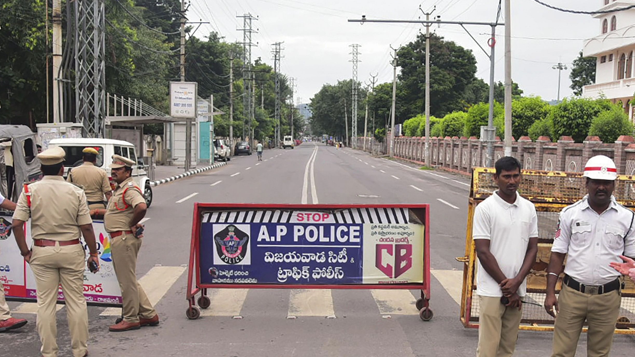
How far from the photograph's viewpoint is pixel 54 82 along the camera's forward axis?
24534mm

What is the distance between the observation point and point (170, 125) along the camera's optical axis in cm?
4485

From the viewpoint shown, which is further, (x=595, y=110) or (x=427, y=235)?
(x=595, y=110)

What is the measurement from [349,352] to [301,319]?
1322 mm

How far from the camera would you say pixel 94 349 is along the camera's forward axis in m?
6.54

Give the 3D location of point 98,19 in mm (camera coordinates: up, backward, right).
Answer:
(5609, -24734, -7705)

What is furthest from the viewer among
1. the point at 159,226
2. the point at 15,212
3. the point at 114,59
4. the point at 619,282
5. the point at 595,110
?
the point at 114,59

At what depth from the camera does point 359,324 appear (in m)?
7.41

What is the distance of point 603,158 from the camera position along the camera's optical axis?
4495mm

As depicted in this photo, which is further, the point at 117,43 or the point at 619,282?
the point at 117,43

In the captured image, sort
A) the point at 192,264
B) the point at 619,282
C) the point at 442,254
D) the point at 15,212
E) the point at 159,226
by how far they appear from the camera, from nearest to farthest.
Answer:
1. the point at 619,282
2. the point at 15,212
3. the point at 192,264
4. the point at 442,254
5. the point at 159,226

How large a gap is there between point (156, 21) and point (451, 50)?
3240 centimetres

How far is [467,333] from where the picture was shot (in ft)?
23.2

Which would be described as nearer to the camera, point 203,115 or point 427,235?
point 427,235

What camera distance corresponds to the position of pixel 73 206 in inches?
243

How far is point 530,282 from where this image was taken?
24.0 ft

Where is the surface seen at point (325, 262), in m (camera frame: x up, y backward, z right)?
(-0.98, -7.86, 0.09)

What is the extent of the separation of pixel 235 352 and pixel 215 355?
0.62 ft

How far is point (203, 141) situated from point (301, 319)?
4148cm

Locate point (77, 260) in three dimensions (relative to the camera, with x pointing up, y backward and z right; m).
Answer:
(-0.74, -6.23, -2.16)

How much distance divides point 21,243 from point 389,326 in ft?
12.3

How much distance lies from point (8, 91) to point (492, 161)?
81.6 ft

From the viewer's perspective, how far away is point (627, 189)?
7.28 m
